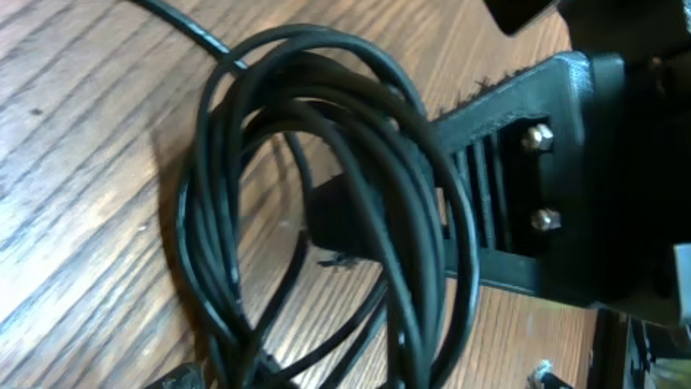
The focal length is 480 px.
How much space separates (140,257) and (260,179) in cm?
5.5

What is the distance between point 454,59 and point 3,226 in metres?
0.259

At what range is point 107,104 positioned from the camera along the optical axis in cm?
15.4

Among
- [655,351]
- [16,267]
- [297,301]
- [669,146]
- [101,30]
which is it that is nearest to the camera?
[669,146]

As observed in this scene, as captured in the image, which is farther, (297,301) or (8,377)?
(297,301)

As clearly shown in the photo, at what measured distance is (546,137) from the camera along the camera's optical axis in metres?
0.118

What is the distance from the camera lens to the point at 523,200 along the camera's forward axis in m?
0.123

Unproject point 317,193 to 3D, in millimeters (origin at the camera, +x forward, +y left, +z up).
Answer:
(129, 7, 0)

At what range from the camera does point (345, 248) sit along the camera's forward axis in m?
0.127

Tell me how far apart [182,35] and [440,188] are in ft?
0.369

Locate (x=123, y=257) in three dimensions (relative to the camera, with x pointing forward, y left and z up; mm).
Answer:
(148, 67, -19)

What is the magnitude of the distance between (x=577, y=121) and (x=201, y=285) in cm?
12.2

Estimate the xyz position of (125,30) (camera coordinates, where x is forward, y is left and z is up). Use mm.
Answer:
(162, 71, 53)

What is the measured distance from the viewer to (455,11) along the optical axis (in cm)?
32.2

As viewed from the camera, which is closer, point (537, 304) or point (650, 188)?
point (650, 188)

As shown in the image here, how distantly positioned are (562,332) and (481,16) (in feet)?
0.807

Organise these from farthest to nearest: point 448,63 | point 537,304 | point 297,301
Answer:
1. point 537,304
2. point 448,63
3. point 297,301

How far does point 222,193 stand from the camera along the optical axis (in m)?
0.158

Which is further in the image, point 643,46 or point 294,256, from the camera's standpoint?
point 294,256

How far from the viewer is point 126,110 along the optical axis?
15.7 cm

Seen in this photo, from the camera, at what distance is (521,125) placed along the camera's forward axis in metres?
0.122

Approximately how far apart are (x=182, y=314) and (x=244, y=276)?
0.026 meters

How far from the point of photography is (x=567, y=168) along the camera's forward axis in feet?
0.388
